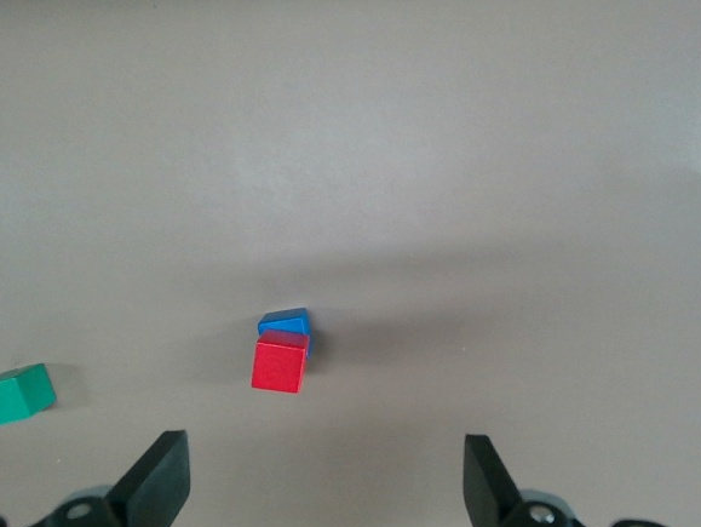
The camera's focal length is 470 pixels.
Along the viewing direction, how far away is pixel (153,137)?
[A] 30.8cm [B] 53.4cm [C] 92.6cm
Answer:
[B]
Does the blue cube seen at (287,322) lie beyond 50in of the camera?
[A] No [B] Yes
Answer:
[A]
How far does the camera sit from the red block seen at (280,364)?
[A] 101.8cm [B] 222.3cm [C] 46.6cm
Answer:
[C]
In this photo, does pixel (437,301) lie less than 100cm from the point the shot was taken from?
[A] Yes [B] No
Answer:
[A]
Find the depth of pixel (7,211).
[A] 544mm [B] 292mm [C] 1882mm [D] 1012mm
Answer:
[A]
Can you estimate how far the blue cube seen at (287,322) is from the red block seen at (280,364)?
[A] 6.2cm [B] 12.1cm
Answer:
[A]
